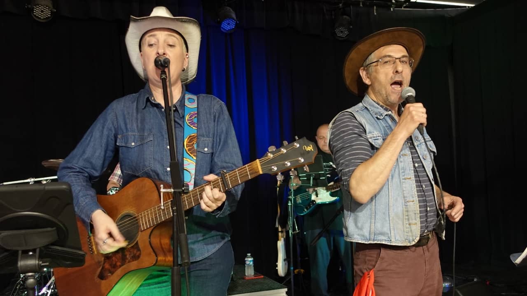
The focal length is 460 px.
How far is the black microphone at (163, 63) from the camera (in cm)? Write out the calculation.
Edges: (154, 62), (170, 62)
Real size parallel to the image plane ≈ 7.3 cm
Size in the image = 170 − 154 = 16 px
Distance = focal length × real size ÷ size in the image = 460 × 7.3 ÷ 16 = 209.9 cm
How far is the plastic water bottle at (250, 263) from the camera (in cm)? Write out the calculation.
Edges: (249, 253), (249, 277)
Real size parallel to the image plane ≈ 30.9 cm
Size in the image = 277 − 253 = 24 px
Distance = focal length × real size ÷ size in the image = 460 × 30.9 ÷ 24 = 592.2 cm
